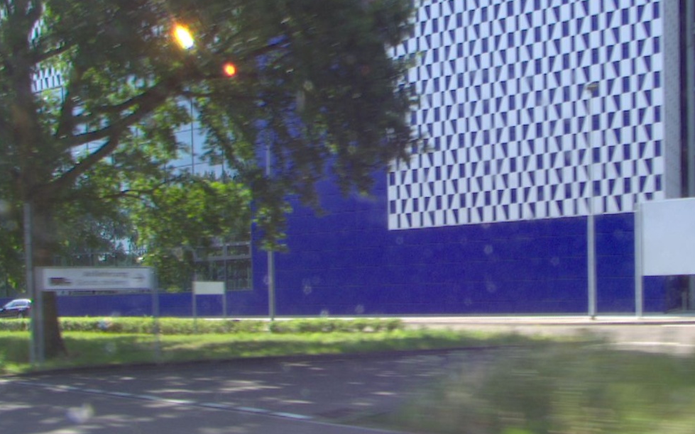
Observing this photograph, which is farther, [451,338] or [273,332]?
[273,332]

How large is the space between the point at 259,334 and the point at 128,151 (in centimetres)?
853

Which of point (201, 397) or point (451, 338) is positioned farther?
point (451, 338)

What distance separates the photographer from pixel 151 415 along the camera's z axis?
8.31 metres

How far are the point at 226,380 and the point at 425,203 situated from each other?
2777 centimetres

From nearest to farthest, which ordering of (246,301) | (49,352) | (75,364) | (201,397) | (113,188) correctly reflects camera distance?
1. (201,397)
2. (75,364)
3. (49,352)
4. (113,188)
5. (246,301)

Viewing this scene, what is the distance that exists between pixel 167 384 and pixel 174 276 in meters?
12.4

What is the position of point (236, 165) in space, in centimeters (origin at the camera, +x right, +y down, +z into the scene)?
(-337, -148, 2263)

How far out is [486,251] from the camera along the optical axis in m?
35.8

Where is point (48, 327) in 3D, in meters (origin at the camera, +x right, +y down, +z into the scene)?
(-6.67, 2.43, 16.47)

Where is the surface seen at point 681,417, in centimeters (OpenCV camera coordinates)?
(264, 150, 512)

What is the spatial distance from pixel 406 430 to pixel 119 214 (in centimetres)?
1816

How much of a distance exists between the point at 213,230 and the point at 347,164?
18.3 ft

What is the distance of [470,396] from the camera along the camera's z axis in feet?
21.5

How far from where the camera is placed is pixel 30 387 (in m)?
11.2

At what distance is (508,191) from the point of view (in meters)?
35.3

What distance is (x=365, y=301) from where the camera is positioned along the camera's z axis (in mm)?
39851

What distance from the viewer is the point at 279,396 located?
926 centimetres

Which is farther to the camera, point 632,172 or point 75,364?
point 632,172

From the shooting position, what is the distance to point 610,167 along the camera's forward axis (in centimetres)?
3236

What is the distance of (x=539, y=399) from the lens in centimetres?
624

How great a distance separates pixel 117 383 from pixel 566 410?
817cm

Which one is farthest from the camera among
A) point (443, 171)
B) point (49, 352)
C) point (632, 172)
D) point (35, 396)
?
point (443, 171)
